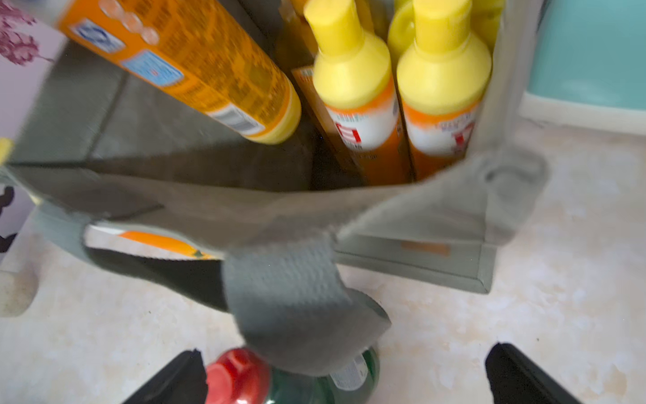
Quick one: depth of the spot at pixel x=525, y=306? Approximately 0.278 m
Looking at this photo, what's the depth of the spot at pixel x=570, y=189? Approximately 0.295 m
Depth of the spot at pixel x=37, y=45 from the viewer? Approximately 0.646 m
